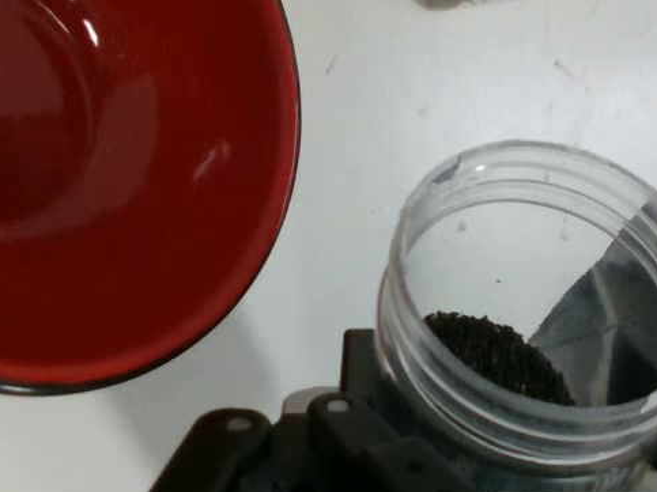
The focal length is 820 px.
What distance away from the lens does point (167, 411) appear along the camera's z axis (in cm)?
31.8

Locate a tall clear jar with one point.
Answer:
[552,314]

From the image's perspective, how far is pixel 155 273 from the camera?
0.27 m

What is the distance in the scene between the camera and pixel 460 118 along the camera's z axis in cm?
44.3

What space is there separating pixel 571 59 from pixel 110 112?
34.5 centimetres

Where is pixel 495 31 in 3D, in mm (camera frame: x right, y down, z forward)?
(94, -120, 463)

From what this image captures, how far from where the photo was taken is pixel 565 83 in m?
0.53

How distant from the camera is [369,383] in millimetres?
161

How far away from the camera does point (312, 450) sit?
14.2 centimetres

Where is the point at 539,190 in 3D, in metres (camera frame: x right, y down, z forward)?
(0.048, -0.013, 0.187)

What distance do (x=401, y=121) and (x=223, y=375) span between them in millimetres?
156

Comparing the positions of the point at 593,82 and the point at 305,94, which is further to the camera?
the point at 593,82

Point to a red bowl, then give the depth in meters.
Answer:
(82, 177), 0.282 meters

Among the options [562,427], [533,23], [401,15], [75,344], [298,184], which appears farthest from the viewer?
[533,23]

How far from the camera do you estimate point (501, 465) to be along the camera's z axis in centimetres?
14.7

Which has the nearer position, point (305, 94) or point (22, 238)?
point (22, 238)

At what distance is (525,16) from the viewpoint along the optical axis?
485mm

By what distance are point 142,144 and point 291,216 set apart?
0.284 ft

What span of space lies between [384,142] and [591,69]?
0.730 ft
